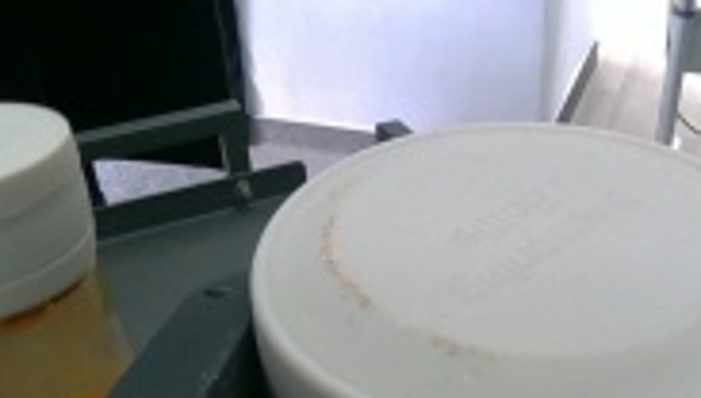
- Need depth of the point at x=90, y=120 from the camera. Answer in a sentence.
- The point at x=90, y=120 lies at roughly 156.7 cm from the camera.
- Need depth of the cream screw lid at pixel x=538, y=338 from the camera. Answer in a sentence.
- The cream screw lid at pixel x=538, y=338 lies at roughly 6.8 cm from the camera.
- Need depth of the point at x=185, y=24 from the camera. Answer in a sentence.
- The point at x=185, y=24 lies at roughly 144.9 cm from the camera.
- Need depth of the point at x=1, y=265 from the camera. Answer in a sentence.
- The point at x=1, y=265 lies at roughly 18.8 cm from the camera.
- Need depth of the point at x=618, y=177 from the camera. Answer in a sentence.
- The point at x=618, y=177 lies at roughly 8.7 cm from the camera.
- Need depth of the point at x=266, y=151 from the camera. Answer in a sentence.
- The point at x=266, y=151 lies at roughly 216.4 cm from the camera.
